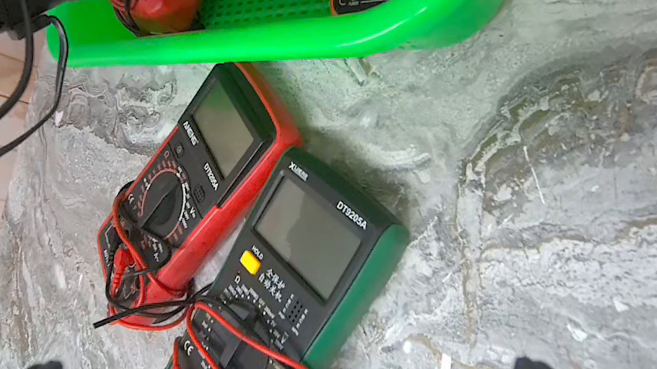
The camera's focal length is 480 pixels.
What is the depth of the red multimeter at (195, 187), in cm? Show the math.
Real size ~ 18.7 cm
Opposite edges: (109, 313), (267, 83)
Size in pixels = sqrt((267 - 109)**2 + (313 - 83)**2) = 279 px
Depth = focal length * real size / size in pixels = 480 * 18.7 / 279 = 32.2 cm
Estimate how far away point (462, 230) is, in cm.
24.0
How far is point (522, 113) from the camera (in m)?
0.23
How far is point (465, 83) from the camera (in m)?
0.26
